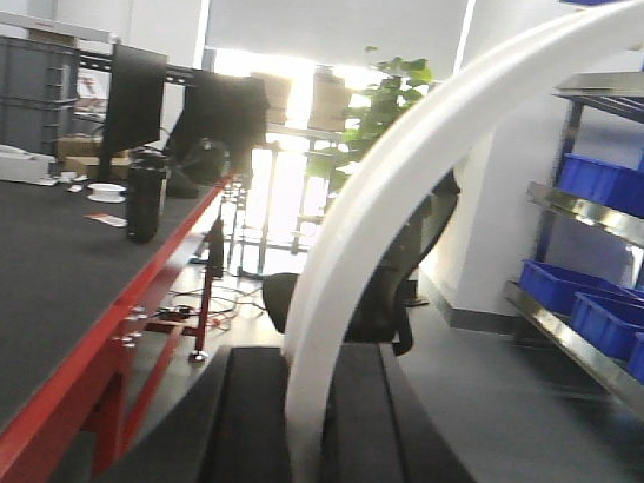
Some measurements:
Q1. Estimate how far from the lens the surface at [606, 285] is.
A1. Estimated at 9.2 feet.

Q2. Taking 20 feet as the threshold, is the surface at [30, 101] beyond it from the camera? Answer yes or no.
A2. no

Q3. What's the camera depth reading for the surface at [269, 389]?
A3. Depth: 0.3 feet.

Q4. distance camera the white PVC pipe at [425, 139]
A4. 0.3 feet or so.

Q5. depth of the surface at [486, 412]
A5. I'd say 7.6 feet.

Q6. Is the surface at [21, 170] farther from the camera than the surface at [141, 238], or is it the other way around?
A6. I'd go with the surface at [21, 170].

Q7. Next, the distance between the surface at [30, 101] and the white PVC pipe at [425, 139].
A7. ~7.5 feet

Q8. Find out if the surface at [530, 390] is farther than 10 feet from the camera
Answer yes or no.
A8. no

